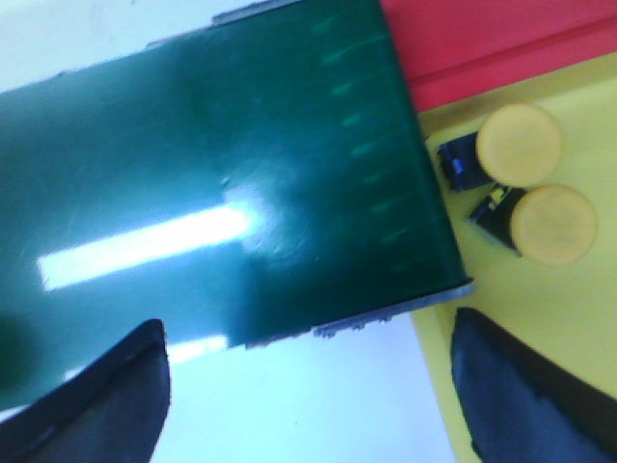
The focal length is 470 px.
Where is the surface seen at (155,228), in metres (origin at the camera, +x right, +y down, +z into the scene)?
(-0.069, 0.004, 0.218)

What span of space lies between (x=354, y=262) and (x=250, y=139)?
2.92 inches

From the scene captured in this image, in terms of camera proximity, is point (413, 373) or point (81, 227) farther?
point (413, 373)

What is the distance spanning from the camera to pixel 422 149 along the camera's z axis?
221 millimetres

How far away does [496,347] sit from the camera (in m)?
0.09

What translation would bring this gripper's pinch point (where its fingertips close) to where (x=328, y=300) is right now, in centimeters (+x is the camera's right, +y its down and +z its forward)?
(0.7, 0.5, 10.3)

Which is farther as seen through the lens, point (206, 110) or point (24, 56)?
point (24, 56)

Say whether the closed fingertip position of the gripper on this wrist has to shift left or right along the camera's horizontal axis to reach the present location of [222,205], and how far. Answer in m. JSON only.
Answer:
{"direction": "left", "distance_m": 0.041}

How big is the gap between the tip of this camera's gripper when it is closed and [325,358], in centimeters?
17.9

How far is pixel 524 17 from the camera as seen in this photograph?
0.28 meters

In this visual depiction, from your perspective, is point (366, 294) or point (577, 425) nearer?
point (577, 425)

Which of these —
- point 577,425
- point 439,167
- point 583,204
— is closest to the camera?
point 577,425

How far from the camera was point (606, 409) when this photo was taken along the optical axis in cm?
7.1

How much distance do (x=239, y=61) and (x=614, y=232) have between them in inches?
9.47

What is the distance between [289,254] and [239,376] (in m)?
0.11

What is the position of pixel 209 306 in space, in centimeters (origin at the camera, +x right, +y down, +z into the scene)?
(-4.4, 4.0, 21.9)

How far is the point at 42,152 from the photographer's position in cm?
21.6

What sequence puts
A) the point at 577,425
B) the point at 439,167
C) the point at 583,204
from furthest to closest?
the point at 439,167, the point at 583,204, the point at 577,425

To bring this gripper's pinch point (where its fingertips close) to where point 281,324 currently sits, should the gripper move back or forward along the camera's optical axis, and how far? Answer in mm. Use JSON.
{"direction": "forward", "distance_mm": 103}

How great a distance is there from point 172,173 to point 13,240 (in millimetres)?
78

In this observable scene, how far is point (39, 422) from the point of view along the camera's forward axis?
0.07 metres

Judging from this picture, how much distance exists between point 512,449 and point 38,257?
208 mm

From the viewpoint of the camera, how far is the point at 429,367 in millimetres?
282

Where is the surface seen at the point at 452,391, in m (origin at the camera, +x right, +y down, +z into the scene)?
(0.085, 0.099, 0.277)

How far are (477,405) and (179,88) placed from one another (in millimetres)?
178

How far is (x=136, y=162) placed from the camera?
0.711 ft

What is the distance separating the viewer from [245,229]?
0.22 meters
